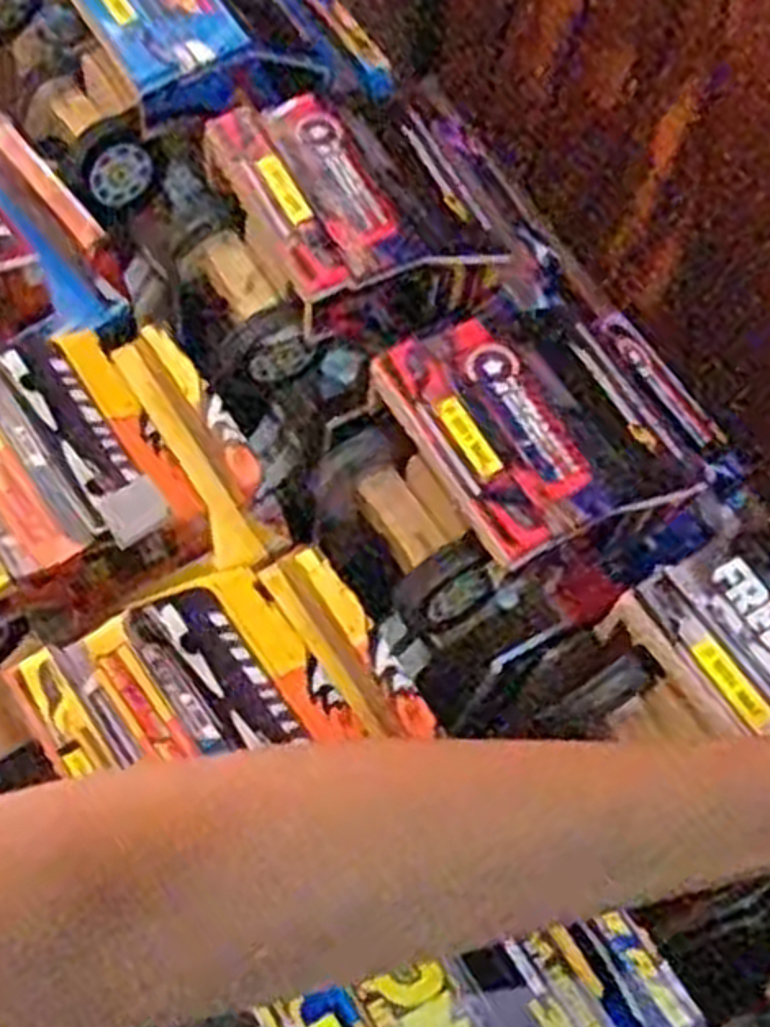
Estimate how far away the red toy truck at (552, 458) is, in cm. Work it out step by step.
Opposite edges: (365, 362), (737, 477)
Physical span ~ 16.3 cm
Span in the image = sqrt((737 - 365)**2 + (477 - 362)**2) = 389 px
Focal length ~ 1250 px
Distance = focal length * physical span / span in the image = 1250 * 16.3 / 389 = 52.4 cm
